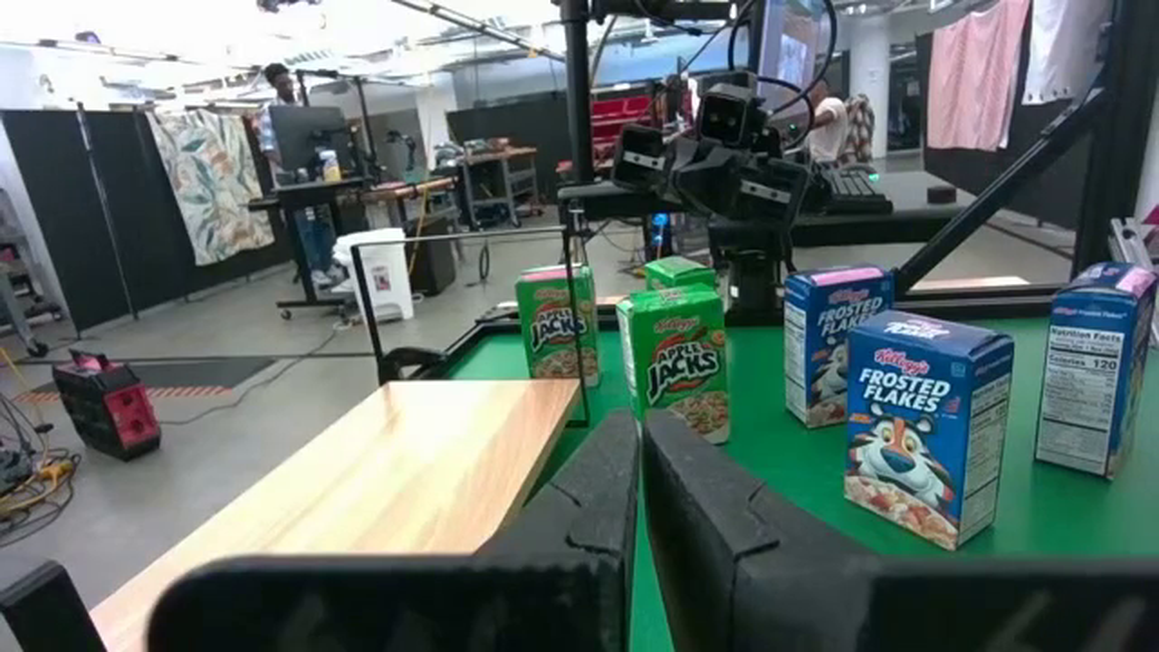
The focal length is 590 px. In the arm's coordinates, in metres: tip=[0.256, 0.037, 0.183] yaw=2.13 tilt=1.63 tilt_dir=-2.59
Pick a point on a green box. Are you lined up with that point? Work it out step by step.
Green box: pixel (670, 317)
Spot straight below the gripper: below the image
Gap right in the image ≈ 0.044 m
Gap up in the image ≈ 0.319 m
Image right, in the arm's axes = (cos(yaw), sin(yaw)) = (cos(2.13), sin(2.13)) = (-0.531, 0.848)
Image up, in the arm's axes = (-sin(yaw), cos(yaw)) = (-0.848, -0.531)
Move = gap right * image right + gap up * image up = 0.044 * (-0.531, 0.848) + 0.319 * (-0.848, -0.531) = (-0.294, -0.132) m
New position = tip + move = (0.256, 0.037) + (-0.294, -0.132) = (-0.038, -0.095) m
Distance to move = sqrt((-0.294)^2 + (-0.132)^2) = 0.322 m
Lined up (within 0.02 m)? 0.322 >= 0.02, so no
